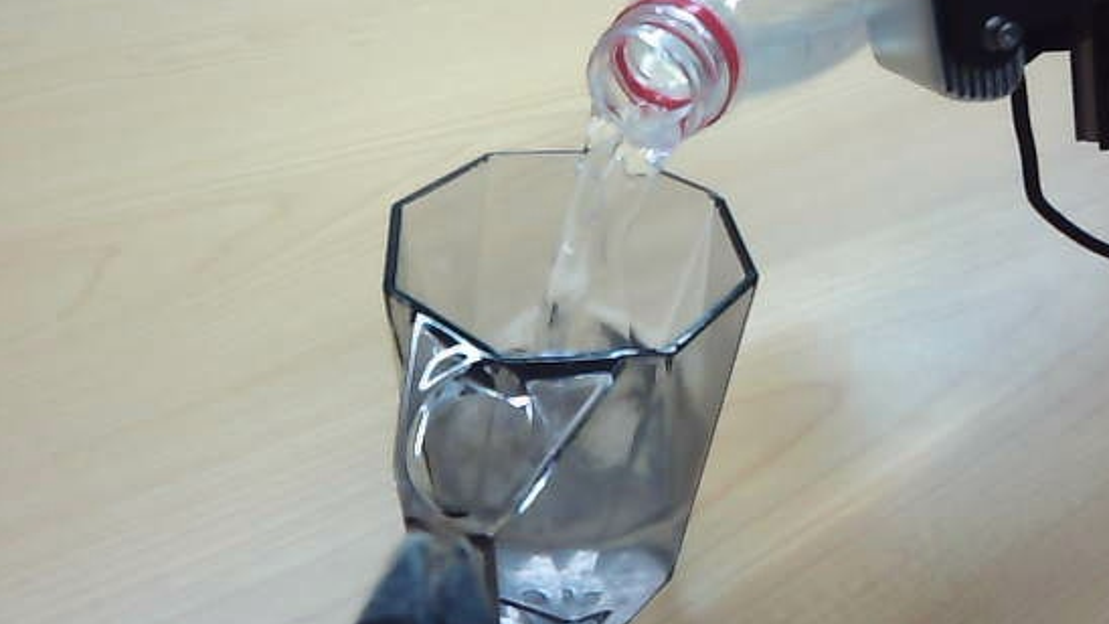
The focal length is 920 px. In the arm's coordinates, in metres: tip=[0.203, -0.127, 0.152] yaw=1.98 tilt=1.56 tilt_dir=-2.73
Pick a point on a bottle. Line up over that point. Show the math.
Bottle: pixel (745, 7)
Going straight down, the gripper lands: below the image
Offset right in the image ≈ 0.059 m
Offset up in the image ≈ 0.146 m
Image right, in the arm's axes = (cos(yaw), sin(yaw)) = (cos(1.98), sin(1.98)) = (-0.398, 0.917)
Image up, in the arm's axes = (-sin(yaw), cos(yaw)) = (-0.917, -0.398)
Move = offset right × image right + offset up × image up = 0.059 × (-0.398, 0.917) + 0.146 × (-0.917, -0.398) = (-0.157, -0.004) m
Goal = tip + move = (0.203, -0.127) + (-0.157, -0.004) = (0.046, -0.131) m
Distance to move = √((-0.157)² + (-0.004)²) = 0.157 m
Lined up to begin with (within 0.02 m)? 0.157 ≥ 0.02, so no
